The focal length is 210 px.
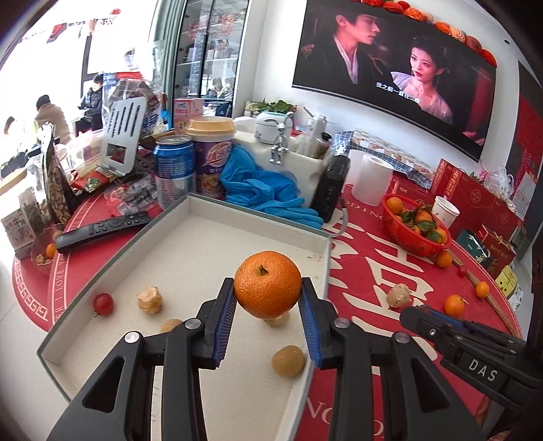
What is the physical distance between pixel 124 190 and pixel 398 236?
0.474 m

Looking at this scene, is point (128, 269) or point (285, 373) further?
point (128, 269)

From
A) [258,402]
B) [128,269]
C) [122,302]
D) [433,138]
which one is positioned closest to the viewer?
[258,402]

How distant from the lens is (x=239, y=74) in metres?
1.483

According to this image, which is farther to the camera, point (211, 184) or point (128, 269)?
point (211, 184)

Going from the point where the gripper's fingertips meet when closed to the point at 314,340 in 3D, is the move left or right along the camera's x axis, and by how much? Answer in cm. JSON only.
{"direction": "right", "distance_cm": 1.9}

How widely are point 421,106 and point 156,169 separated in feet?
6.216

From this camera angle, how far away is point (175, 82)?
180.1cm

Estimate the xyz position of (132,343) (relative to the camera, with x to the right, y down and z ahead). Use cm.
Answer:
(-5.1, 4.2, 5.8)

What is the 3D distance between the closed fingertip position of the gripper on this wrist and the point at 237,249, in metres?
0.130

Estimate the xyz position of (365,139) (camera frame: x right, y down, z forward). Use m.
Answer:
(0.760, -0.710, 1.354)

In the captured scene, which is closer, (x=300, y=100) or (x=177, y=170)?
(x=177, y=170)

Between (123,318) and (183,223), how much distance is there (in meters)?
0.158

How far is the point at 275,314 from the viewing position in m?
0.099

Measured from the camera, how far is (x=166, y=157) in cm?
24.2

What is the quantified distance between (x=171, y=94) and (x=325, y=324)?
2.631 m

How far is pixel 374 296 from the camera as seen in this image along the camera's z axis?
22.5 centimetres

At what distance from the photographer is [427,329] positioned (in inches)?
4.35

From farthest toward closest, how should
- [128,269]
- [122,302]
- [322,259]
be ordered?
1. [322,259]
2. [128,269]
3. [122,302]

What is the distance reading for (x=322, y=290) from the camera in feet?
0.613

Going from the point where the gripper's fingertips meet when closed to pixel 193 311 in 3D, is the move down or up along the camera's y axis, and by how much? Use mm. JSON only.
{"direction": "down", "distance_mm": 40}

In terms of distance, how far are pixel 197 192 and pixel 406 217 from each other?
36.7cm

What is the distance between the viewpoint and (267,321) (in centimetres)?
18.0

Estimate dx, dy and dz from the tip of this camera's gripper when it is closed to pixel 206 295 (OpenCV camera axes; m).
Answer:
(-0.059, 0.029, 0.065)

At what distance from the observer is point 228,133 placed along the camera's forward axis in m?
0.282

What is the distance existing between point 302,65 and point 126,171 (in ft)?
5.937

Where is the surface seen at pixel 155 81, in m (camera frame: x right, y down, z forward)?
(-0.212, -0.287, 0.279)
